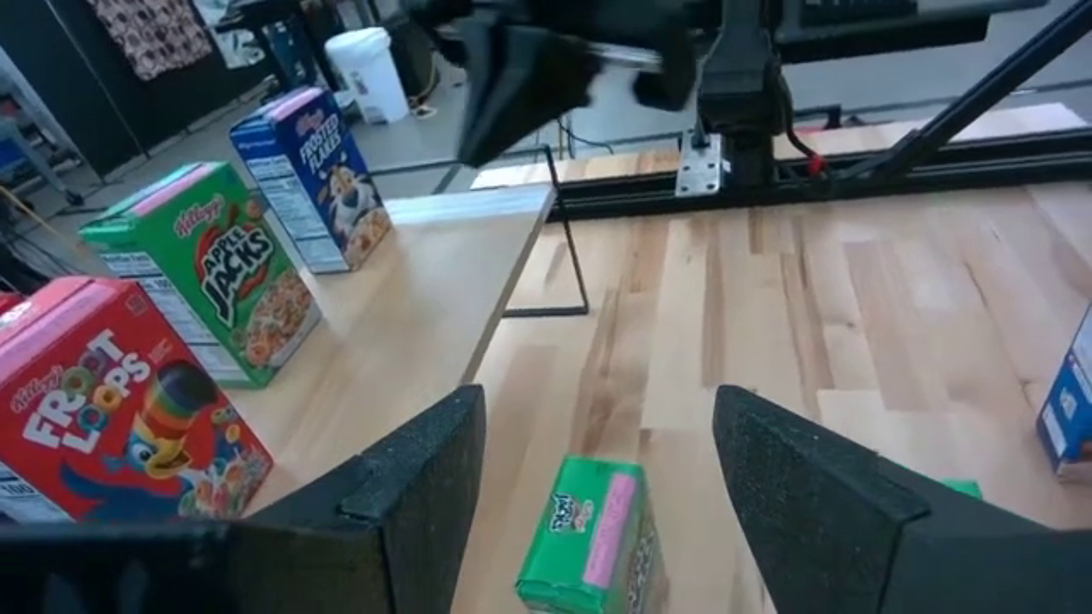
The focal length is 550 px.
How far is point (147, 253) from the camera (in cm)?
27.5
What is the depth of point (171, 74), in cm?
489.2
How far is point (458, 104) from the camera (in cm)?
393.8
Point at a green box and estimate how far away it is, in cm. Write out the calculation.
Location: (183, 239)
Edge pixels: (145, 190), (291, 353)
Apparent size = √((291 − 145)² + (353 − 190)²) = 219 px
Actual size ≈ 12.3 cm
Depth = focal length × actual size ÷ apparent size = 550 × 12.3 ÷ 219 = 30.9 cm
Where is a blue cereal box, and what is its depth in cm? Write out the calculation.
Location: (294, 142)
Edge pixels: (273, 100), (356, 267)
Apparent size = √((356 − 273)² + (267 − 100)²) = 186 px
Actual size ≈ 12.8 cm
Depth = focal length × actual size ÷ apparent size = 550 × 12.8 ÷ 186 = 37.8 cm
